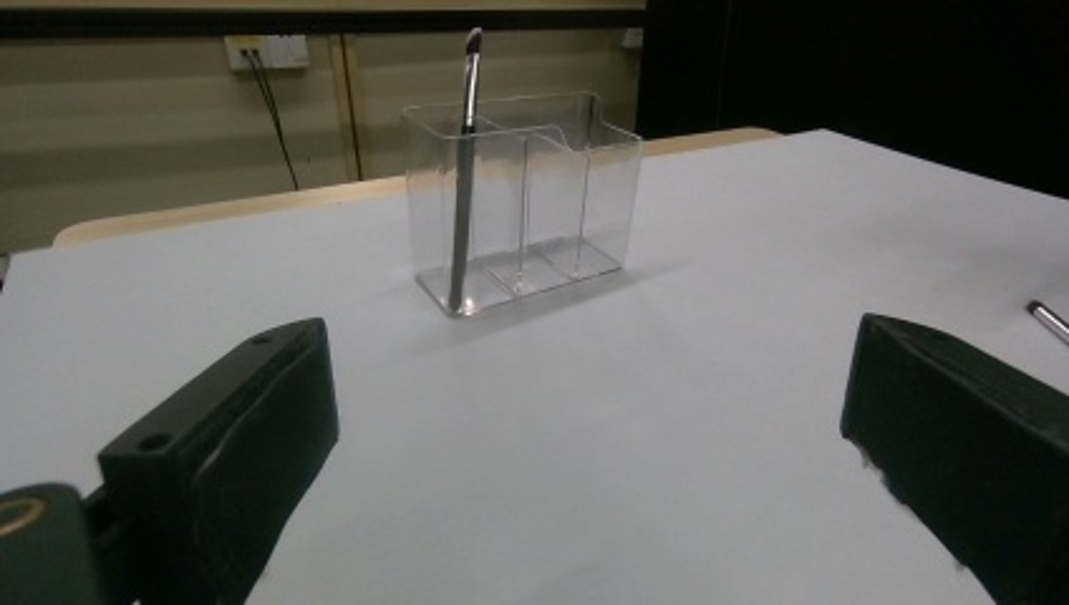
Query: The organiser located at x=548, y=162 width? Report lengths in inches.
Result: Close to 5.2 inches.
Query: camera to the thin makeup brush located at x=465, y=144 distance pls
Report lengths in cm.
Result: 25.1 centimetres, roughly.
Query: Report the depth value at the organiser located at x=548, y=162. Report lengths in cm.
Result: Close to 28.2 centimetres.
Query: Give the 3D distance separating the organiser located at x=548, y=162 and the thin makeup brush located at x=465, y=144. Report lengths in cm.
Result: My estimate is 5.0 centimetres.
